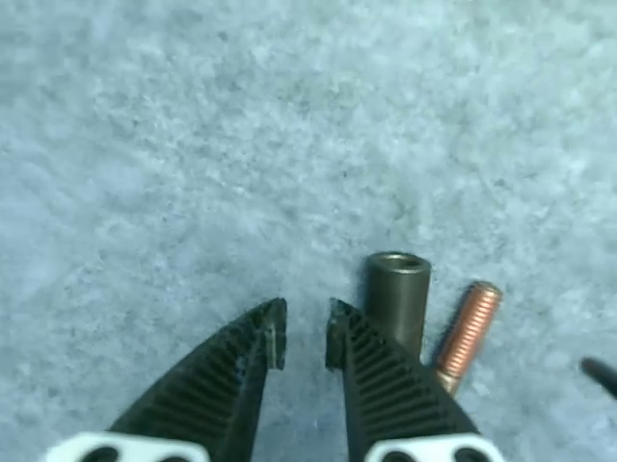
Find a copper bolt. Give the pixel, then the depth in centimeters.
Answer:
(468,332), 12.6 centimeters

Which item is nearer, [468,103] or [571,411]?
[468,103]

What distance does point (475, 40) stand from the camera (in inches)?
4.38

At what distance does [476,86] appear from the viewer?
11.4cm

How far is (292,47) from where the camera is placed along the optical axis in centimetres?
11.6

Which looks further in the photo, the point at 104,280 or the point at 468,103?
the point at 104,280

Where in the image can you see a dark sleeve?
(396, 295)

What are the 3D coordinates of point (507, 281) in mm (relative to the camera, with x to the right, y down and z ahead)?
(55, 15, 128)

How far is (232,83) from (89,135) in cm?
4.6

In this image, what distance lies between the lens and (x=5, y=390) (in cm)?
15.5

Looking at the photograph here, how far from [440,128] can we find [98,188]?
101mm

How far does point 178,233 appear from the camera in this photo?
133mm

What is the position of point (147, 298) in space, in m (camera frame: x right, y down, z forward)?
(-0.055, 0.022, 0.140)

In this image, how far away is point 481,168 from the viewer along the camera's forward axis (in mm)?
120

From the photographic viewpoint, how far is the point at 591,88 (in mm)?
112

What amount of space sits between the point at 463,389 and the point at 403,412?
6.3 cm

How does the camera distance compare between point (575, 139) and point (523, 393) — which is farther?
point (523, 393)

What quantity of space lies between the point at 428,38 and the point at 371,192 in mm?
43

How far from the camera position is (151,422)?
79mm
